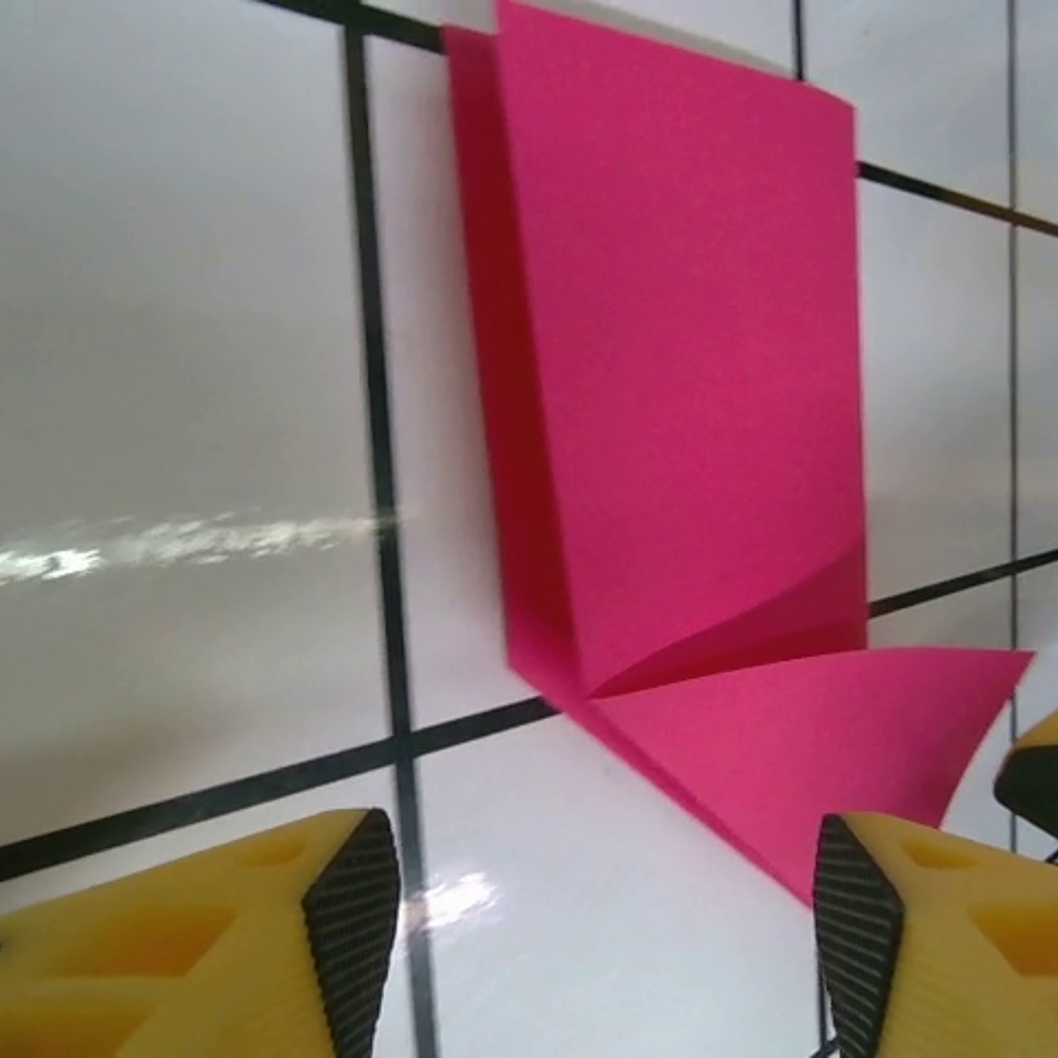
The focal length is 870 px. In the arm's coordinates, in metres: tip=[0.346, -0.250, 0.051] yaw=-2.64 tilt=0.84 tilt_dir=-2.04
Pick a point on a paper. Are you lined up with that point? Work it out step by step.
Paper: pixel (657, 197)
Spot straight below the gripper: (406, 768)
Error right in the image ≈ 0.044 m
Error up in the image ≈ 0.089 m
Image right, in the arm's axes = (cos(yaw), sin(yaw)) = (cos(-2.64), sin(-2.64)) = (-0.877, -0.481)
Image up, in the arm's axes = (-sin(yaw), cos(yaw)) = (0.481, -0.877)
Move = error right * image right + error up * image up = 0.044 * (-0.877, -0.481) + 0.089 * (0.481, -0.877) = (0.004, -0.099) m
Target = tip + move = (0.346, -0.250) + (0.004, -0.099) = (0.350, -0.349) m
Distance to move = sqrt(0.004^2 + (-0.099)^2) = 0.099 m
Lined up (within 0.02 m)? 0.099 >= 0.02, so no
